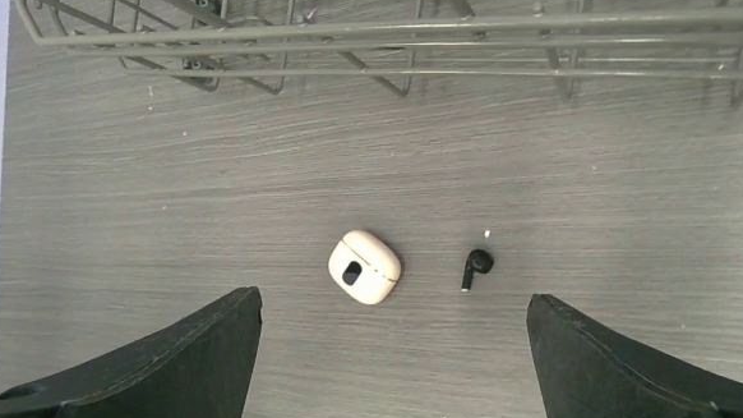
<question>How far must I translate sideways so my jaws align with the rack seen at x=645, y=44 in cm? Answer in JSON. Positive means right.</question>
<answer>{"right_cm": 9.7}</answer>
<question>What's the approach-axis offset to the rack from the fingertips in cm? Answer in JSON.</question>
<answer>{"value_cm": 10.2}</answer>
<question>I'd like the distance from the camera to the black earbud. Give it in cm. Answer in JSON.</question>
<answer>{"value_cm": 33.7}</answer>
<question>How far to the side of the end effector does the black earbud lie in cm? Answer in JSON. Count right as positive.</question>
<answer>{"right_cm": 5.5}</answer>
